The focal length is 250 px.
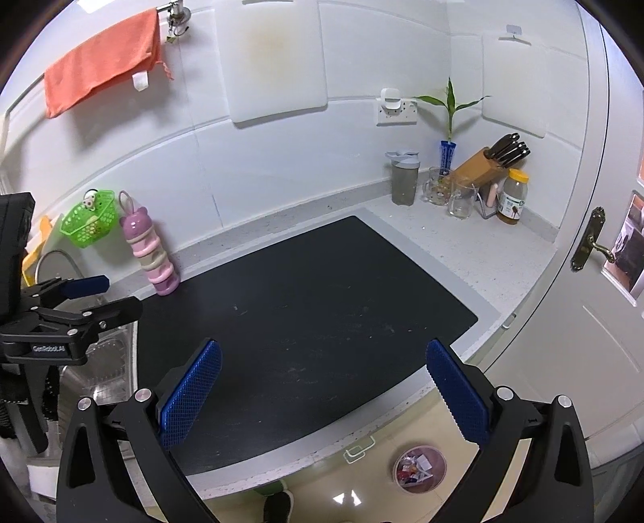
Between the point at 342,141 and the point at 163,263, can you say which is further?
the point at 342,141

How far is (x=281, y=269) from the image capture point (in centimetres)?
54.9

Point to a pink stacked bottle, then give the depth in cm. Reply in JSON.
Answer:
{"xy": [151, 258], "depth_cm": 45.3}

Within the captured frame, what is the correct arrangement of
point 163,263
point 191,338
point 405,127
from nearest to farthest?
point 191,338
point 163,263
point 405,127

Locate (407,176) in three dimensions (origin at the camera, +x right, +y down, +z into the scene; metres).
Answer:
(0.245, -0.282, 0.655)

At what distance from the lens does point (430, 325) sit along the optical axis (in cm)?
40.6

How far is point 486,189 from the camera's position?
69.0 cm

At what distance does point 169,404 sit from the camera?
0.204 feet

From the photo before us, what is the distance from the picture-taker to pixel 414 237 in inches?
23.63

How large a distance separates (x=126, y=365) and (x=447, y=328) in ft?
2.119

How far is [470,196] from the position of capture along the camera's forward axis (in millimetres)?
626

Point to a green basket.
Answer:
(87,223)

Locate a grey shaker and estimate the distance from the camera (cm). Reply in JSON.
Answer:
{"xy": [405, 177], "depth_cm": 66.1}

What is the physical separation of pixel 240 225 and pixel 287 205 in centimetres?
13.8

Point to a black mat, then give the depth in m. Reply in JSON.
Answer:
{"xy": [306, 306], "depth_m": 0.466}

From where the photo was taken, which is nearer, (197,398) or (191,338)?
(197,398)

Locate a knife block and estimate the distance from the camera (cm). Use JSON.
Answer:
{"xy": [487, 163], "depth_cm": 54.1}

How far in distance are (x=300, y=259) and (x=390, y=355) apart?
0.985 ft

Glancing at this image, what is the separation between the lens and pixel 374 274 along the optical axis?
20.24 inches

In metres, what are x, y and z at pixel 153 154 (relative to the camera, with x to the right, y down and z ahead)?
(-0.366, -0.255, 0.394)

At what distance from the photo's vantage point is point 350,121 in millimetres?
575

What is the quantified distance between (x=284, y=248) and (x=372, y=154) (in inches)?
15.30

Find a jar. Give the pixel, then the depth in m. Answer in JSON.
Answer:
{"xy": [511, 197], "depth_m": 0.568}
